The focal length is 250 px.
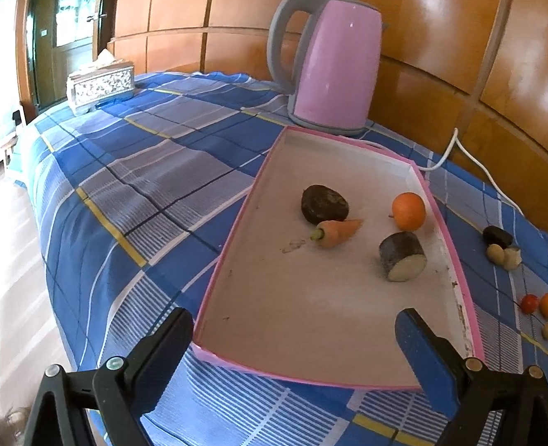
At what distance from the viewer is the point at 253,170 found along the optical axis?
293mm

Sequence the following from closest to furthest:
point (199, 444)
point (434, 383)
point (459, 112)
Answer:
point (434, 383) < point (199, 444) < point (459, 112)

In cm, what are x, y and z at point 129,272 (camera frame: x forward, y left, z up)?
(17.2, 11.3, -3.7)

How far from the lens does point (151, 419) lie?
0.378ft

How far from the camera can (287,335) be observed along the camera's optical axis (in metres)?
0.151

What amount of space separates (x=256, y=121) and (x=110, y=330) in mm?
372

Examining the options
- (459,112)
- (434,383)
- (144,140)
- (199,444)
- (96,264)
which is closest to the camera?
(434,383)

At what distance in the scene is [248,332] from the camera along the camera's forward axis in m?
0.150

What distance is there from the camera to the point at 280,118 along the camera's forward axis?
428 millimetres

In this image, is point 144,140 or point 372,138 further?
point 372,138

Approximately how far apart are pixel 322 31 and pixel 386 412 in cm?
46.0

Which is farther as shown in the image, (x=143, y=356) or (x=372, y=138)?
(x=372, y=138)

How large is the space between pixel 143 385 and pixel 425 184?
1.068ft

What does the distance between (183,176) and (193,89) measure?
0.406 m

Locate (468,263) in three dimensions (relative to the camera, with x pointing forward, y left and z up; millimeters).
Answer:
(229, -226, -45)

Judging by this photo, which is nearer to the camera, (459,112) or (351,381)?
(351,381)

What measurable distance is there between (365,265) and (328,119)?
278mm

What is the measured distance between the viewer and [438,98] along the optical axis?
0.408 meters

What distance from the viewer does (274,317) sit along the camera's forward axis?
0.525 ft

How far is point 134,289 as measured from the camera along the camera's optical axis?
164mm

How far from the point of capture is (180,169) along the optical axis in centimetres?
27.5

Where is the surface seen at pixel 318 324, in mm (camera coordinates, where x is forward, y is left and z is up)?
(159, -29, -68)

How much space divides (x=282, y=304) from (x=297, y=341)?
0.096ft
